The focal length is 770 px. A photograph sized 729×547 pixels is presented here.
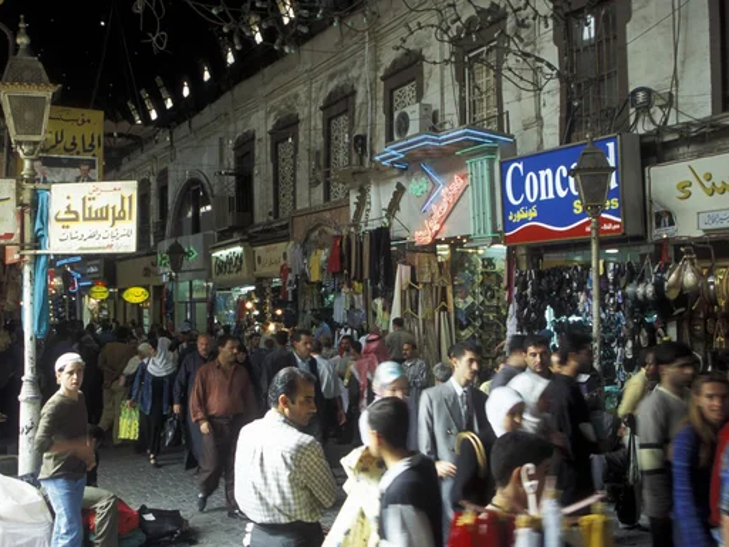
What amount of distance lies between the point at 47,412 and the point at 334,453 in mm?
7173

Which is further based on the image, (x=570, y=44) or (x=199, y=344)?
(x=570, y=44)

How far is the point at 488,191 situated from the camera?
13360 millimetres

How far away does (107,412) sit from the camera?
13.2 metres

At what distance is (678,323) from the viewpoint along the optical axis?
10.4 metres

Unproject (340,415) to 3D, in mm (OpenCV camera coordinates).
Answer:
(-379, 2221, 12058)

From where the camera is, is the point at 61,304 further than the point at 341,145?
Yes

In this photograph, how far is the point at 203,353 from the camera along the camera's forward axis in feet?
32.1

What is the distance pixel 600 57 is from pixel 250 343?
9.32m

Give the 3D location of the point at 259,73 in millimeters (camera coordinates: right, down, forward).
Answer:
(-3073, -5854, 22496)

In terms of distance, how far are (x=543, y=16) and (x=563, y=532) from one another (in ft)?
34.9

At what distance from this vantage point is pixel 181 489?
32.3 ft

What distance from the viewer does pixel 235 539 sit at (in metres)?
7.62

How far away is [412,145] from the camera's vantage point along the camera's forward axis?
13783 millimetres

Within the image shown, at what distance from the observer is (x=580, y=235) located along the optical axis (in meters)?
11.6

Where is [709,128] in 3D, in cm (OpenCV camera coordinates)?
(466, -196, 1051)

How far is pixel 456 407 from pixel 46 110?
4786mm

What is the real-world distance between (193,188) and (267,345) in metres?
16.3

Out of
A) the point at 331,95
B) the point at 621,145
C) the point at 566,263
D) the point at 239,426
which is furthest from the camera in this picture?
the point at 331,95

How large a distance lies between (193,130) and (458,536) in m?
25.5

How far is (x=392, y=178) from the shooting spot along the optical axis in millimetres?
15950

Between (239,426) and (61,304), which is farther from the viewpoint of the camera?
(61,304)

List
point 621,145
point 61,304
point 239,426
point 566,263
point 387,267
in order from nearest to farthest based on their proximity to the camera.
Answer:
point 239,426, point 621,145, point 566,263, point 387,267, point 61,304
